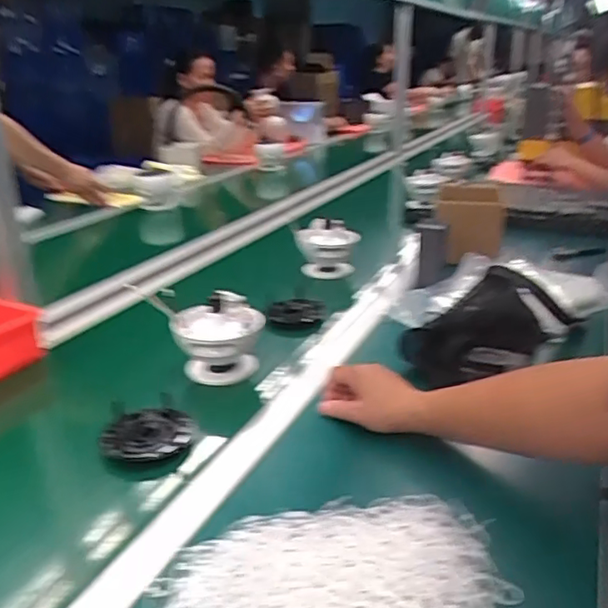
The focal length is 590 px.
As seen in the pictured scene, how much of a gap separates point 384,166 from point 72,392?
1738 mm

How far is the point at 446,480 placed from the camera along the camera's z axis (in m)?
0.647

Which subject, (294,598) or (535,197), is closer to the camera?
(294,598)

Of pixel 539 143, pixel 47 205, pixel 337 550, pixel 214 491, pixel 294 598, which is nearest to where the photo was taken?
pixel 294 598

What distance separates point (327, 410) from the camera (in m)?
0.732

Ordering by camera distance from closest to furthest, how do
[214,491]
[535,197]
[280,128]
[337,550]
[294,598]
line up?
[294,598] → [337,550] → [214,491] → [535,197] → [280,128]

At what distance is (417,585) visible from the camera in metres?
0.472

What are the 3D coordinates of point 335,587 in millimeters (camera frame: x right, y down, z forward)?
(24, 222, 466)

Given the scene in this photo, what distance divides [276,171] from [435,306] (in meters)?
1.569

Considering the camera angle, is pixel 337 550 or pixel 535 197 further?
pixel 535 197

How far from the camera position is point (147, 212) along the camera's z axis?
1.775m

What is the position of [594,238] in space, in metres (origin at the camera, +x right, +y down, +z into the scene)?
(0.645, -0.145, 1.321)

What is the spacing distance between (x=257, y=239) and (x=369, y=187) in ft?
2.625

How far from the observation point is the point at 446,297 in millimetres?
969

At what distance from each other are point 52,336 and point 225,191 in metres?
1.474

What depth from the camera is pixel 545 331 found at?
911 mm

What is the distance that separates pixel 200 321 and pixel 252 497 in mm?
293

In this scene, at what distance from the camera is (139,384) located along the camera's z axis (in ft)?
3.518

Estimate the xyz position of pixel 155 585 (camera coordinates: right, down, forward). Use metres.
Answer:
(-0.125, 0.237, 0.499)

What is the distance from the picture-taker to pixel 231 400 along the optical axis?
0.810m

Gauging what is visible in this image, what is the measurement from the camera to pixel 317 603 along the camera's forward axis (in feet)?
1.486

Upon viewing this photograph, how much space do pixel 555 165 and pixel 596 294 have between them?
103.8 cm

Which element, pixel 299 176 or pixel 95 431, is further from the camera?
pixel 299 176
